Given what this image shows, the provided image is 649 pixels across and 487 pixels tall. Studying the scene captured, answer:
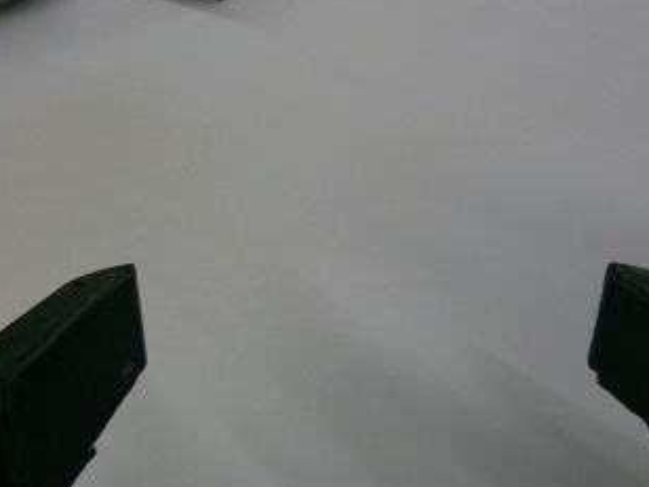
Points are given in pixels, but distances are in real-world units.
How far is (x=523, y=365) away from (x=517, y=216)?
0.055 meters

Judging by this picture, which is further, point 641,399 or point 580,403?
point 580,403

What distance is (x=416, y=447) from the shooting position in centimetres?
11.6

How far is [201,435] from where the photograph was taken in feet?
0.416

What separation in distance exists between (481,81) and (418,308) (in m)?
0.122

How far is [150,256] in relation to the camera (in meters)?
0.172

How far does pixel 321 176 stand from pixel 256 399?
9.2 centimetres

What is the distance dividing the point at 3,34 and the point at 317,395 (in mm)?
366

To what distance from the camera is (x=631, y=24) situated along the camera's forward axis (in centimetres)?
21.6

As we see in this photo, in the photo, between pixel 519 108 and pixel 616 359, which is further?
pixel 519 108

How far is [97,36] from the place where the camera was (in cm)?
30.3

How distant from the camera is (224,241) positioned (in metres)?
0.171

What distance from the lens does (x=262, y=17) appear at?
0.919ft

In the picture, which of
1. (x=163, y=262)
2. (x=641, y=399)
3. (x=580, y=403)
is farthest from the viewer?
(x=163, y=262)

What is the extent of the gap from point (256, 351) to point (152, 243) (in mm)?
66

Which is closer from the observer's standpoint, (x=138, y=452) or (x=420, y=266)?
(x=138, y=452)

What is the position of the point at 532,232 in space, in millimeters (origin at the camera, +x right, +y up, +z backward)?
(69, 3, -152)

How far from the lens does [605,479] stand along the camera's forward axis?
0.345 ft

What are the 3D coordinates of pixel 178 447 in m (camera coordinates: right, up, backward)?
(-0.040, -0.056, -0.126)

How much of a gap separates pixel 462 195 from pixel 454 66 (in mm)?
85

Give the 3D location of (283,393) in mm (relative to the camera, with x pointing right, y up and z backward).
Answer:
(-12, -43, -131)

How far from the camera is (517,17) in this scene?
0.236 m

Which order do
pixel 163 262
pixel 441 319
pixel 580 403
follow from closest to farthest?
pixel 580 403, pixel 441 319, pixel 163 262
